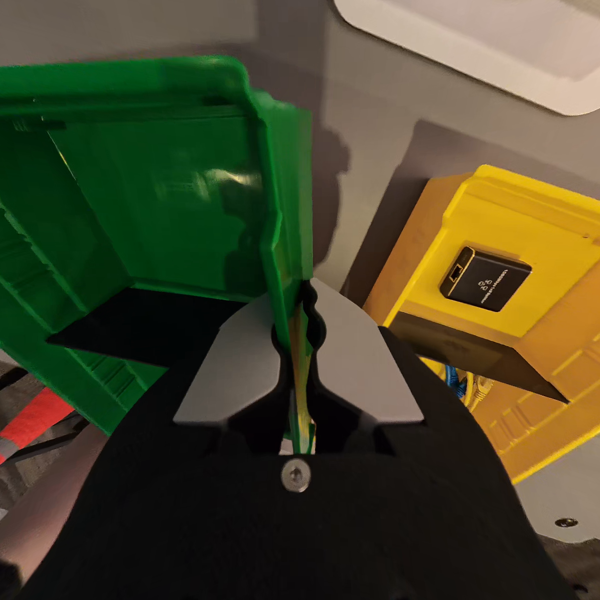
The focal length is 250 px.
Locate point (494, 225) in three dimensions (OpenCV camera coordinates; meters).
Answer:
(0.183, -0.070, 0.237)

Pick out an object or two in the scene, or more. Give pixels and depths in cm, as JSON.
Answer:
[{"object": "black divider", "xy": [146, 321], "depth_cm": 20.3}, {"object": "grey table", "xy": [357, 113], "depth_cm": 20.9}, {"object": "empty green bin", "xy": [162, 211], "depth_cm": 18.8}, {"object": "black switch", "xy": [485, 279], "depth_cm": 24.0}, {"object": "yellow bin", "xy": [519, 227], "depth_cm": 23.5}]

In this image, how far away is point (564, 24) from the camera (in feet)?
0.55

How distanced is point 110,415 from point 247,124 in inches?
11.38

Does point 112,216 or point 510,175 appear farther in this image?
point 112,216

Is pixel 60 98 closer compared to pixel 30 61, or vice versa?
pixel 60 98

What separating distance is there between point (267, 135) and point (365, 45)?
19.4cm

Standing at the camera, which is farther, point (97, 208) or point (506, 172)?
point (97, 208)

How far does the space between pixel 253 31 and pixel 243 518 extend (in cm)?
28.5

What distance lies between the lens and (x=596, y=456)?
1.226 ft

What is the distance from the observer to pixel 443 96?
0.648ft

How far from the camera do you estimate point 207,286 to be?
0.716 ft

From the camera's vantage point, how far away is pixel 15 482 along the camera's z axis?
7.850 feet

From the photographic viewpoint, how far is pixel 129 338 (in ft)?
0.62

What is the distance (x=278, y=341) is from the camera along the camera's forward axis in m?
0.10

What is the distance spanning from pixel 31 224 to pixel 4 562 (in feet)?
1.55

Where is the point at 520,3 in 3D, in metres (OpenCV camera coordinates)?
(0.146, -0.196, 0.167)

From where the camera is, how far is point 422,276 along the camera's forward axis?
10.64 inches
